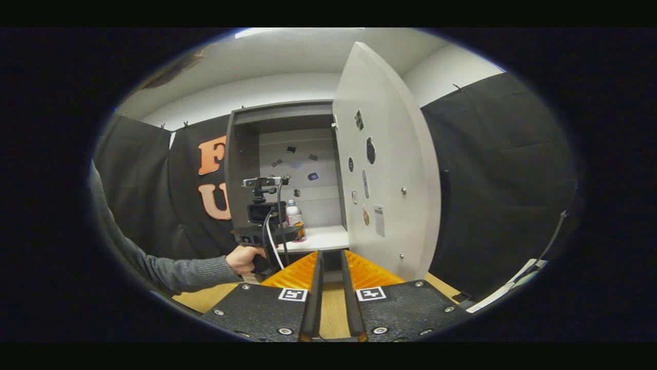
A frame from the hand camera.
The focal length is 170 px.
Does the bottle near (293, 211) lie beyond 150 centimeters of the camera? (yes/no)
No
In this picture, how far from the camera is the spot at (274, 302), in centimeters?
6
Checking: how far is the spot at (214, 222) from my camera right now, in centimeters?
93
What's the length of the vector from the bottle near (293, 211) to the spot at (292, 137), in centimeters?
46
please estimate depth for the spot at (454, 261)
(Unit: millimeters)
820
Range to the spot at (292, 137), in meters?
0.82
